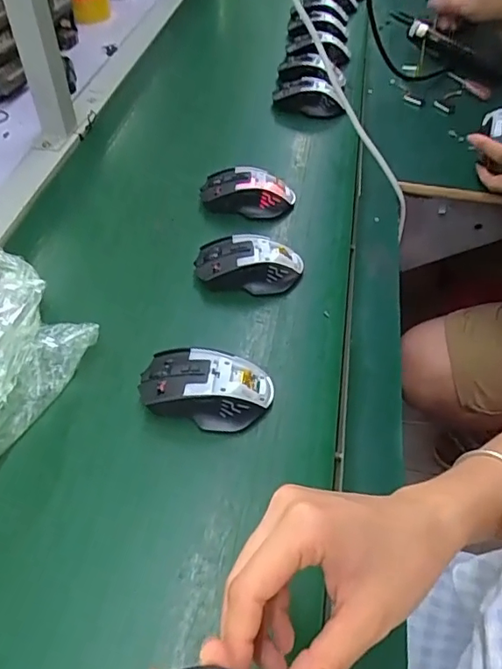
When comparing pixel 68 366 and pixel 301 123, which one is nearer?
pixel 68 366

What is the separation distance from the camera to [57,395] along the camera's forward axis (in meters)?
0.476

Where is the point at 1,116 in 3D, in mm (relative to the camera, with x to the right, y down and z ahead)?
(-383, -334, 793)

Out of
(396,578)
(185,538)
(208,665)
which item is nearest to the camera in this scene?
(208,665)

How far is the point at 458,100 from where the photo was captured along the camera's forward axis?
2.738 ft

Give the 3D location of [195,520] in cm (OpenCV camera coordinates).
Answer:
(-4.3, 14.6, 40.9)

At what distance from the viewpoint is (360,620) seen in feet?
0.747

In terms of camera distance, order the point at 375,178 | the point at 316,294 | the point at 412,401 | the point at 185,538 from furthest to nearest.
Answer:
the point at 412,401
the point at 375,178
the point at 316,294
the point at 185,538

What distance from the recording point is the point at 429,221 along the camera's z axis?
0.736 m

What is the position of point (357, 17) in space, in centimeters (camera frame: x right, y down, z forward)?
(21.9, -65.0, 105.0)

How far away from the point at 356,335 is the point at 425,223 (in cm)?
29.7

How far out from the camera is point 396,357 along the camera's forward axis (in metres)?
0.516

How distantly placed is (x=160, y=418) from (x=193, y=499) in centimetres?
7.9

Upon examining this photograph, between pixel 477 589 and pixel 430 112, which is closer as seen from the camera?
pixel 477 589

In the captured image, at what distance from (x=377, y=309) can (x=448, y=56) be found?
0.576m

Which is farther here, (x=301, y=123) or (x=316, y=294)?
(x=301, y=123)

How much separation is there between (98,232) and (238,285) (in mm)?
458

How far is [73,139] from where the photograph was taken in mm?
753

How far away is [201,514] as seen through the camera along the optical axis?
412 millimetres

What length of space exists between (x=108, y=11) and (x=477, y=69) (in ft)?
2.468

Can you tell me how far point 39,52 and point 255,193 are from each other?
1.110ft

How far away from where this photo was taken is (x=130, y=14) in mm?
1098

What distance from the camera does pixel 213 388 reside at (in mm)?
440
